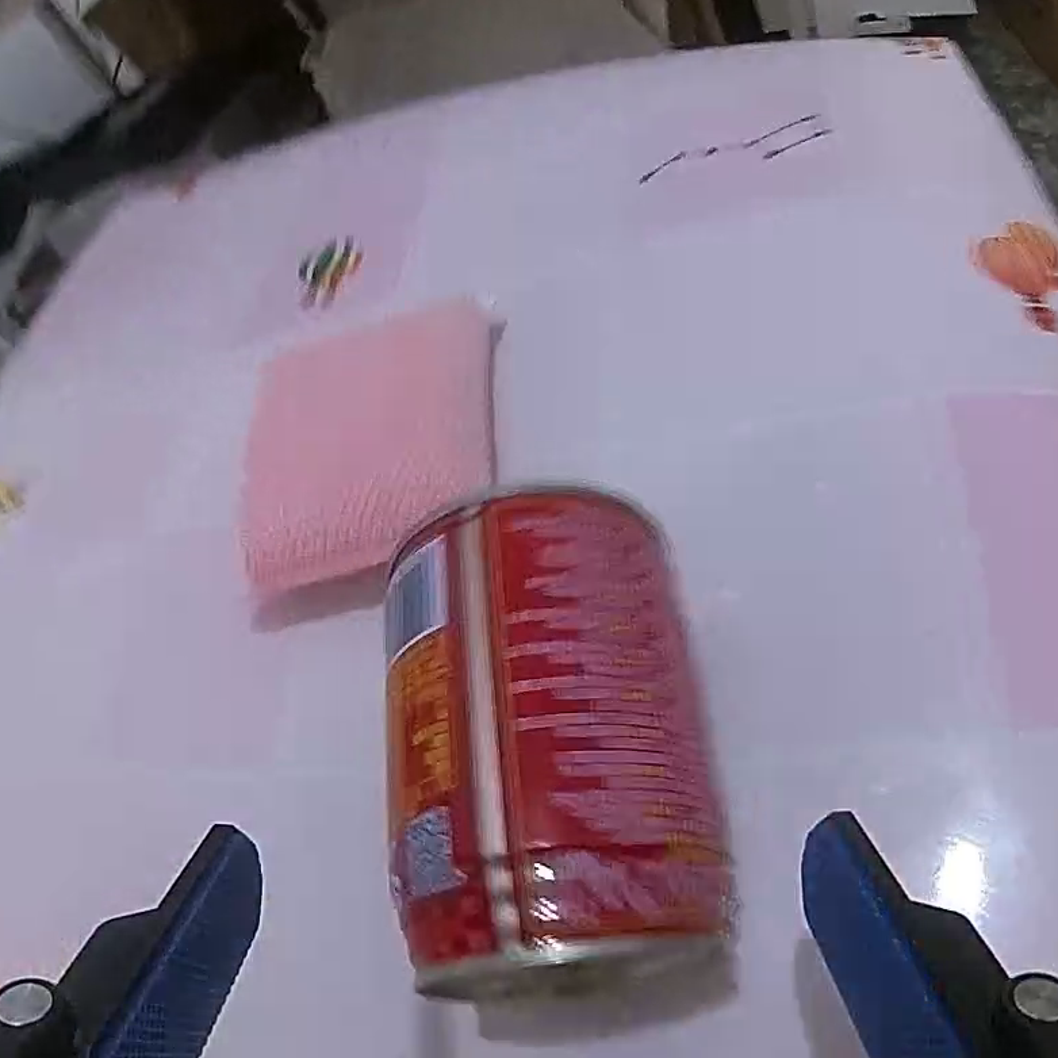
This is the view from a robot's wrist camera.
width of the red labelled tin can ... 61 millimeters
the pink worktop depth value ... 183 millimeters
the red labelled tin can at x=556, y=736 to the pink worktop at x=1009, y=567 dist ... 128 millimeters
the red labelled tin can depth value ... 139 millimeters
